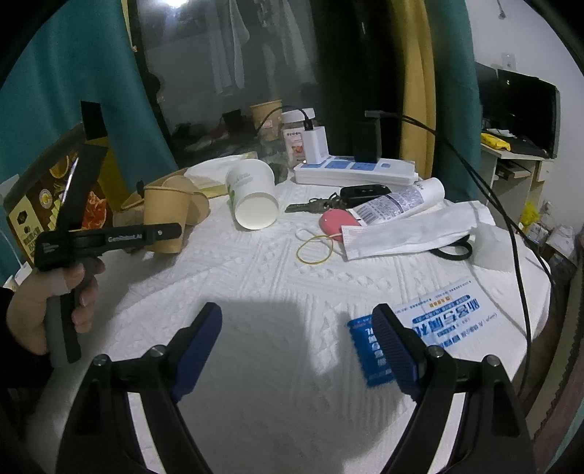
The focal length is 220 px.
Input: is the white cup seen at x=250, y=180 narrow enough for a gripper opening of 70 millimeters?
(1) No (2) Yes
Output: 2
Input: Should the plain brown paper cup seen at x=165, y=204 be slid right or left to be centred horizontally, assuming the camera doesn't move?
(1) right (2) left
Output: 1
